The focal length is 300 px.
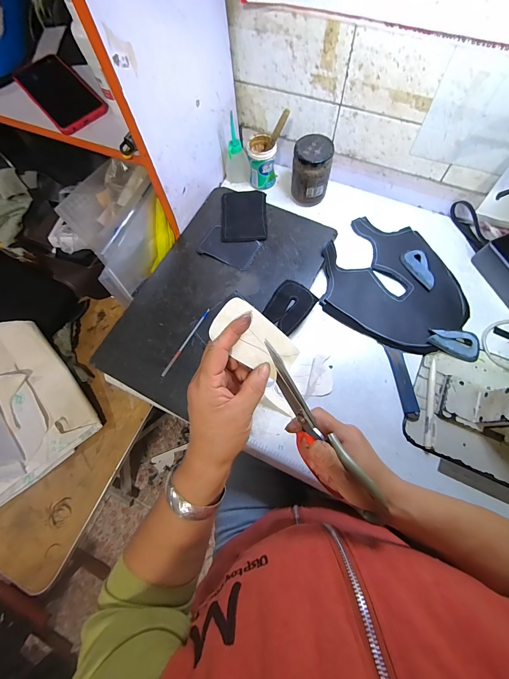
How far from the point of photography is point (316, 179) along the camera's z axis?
1.657ft

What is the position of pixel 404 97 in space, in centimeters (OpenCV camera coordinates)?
(22.0, -35.6, 43.7)

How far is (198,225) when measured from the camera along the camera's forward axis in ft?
1.802

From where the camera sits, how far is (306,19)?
41.2 centimetres

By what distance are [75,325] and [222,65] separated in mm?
641

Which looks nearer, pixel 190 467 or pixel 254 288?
pixel 190 467

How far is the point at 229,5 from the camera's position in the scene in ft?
1.423

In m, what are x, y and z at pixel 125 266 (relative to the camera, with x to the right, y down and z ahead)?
(-0.221, -0.125, 0.507)

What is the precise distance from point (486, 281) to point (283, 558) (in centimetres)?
51.3

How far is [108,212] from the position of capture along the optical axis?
541 millimetres

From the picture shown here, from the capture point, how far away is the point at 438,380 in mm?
443

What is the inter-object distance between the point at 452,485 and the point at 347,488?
0.236 m

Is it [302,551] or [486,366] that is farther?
[486,366]

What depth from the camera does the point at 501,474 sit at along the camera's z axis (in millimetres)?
400

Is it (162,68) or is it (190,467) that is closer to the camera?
(190,467)

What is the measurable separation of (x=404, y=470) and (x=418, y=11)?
0.579 m

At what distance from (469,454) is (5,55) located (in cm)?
95.3

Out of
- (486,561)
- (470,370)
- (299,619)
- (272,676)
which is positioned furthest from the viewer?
(470,370)

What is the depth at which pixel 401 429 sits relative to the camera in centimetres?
42.7

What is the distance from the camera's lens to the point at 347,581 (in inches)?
9.24

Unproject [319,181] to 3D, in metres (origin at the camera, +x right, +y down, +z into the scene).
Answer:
(0.113, -0.272, 0.512)

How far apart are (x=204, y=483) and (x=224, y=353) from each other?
0.117 metres

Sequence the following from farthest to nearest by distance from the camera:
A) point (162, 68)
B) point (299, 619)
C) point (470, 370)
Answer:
point (470, 370), point (162, 68), point (299, 619)
